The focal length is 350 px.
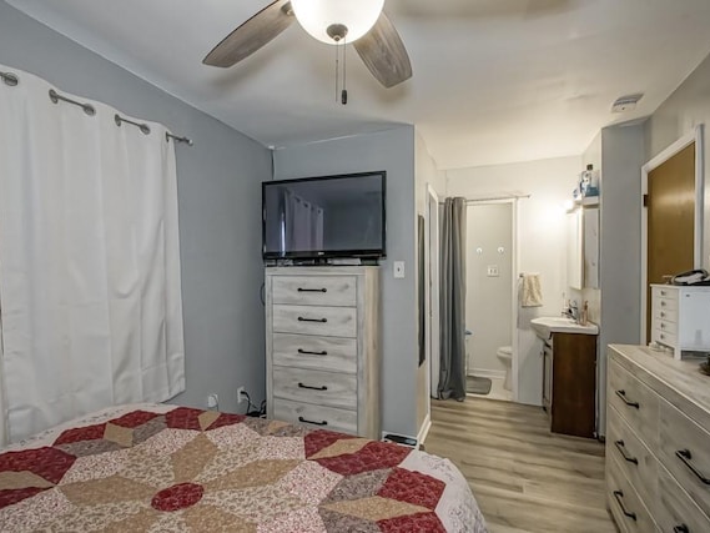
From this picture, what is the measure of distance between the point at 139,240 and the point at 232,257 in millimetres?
843

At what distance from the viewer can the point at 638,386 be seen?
1.60m

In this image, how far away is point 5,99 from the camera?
4.37ft

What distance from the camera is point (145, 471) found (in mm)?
1039

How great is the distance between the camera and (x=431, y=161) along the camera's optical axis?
3.40 meters

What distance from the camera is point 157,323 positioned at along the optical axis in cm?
199

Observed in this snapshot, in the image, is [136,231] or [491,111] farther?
[491,111]

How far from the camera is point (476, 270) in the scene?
457 centimetres

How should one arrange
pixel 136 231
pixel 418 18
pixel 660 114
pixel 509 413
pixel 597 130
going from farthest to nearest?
1. pixel 509 413
2. pixel 597 130
3. pixel 660 114
4. pixel 136 231
5. pixel 418 18

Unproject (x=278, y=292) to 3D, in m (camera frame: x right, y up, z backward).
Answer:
(-0.57, -0.20, -2.62)

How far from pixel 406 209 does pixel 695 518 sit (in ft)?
6.88

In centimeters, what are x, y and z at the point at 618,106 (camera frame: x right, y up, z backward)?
(171, 104, -233)

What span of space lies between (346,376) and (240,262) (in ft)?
3.98

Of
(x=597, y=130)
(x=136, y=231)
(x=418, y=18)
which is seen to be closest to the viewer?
(x=418, y=18)

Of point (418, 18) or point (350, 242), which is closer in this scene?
point (418, 18)

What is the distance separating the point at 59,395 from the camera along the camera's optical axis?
4.95 feet

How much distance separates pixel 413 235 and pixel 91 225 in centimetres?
198

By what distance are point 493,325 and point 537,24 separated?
3.60 meters

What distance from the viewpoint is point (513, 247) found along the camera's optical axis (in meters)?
3.70

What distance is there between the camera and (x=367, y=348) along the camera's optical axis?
2428mm

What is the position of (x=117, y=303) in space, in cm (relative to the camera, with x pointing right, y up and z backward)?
(-122, -19, -177)

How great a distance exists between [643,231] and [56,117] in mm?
3608

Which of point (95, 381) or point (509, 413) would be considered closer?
point (95, 381)
